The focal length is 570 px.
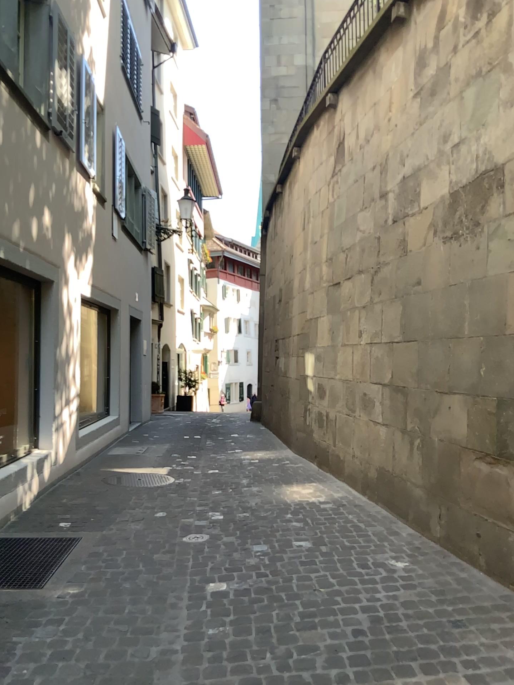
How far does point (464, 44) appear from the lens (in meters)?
3.71

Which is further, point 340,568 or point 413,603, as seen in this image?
point 340,568

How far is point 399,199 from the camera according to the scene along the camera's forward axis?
183 inches

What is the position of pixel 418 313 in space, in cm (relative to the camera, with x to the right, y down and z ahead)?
(119, -22, 421)

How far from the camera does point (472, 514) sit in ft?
11.1

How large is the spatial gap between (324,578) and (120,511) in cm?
211

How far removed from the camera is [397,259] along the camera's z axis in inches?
184

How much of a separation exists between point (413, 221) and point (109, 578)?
3.25 m

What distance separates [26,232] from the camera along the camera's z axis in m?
4.86

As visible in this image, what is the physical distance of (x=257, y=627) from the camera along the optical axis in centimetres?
272

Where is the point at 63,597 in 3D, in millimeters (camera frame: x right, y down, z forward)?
(-1047, 1384, 3113)

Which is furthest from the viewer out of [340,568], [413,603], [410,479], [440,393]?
[410,479]

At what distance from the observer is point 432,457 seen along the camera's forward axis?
3.93 meters

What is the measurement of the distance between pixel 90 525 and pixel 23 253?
7.44 ft

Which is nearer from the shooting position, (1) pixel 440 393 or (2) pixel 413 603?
(2) pixel 413 603

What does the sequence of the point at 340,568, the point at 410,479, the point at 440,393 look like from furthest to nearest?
the point at 410,479 → the point at 440,393 → the point at 340,568

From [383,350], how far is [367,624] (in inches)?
101

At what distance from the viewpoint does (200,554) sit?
12.1 feet

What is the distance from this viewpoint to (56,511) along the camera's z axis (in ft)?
15.4

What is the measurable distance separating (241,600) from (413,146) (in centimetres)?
346

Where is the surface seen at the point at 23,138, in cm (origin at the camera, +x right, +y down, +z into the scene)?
(-197, -173, 484)

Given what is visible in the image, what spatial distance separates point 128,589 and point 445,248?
291 cm
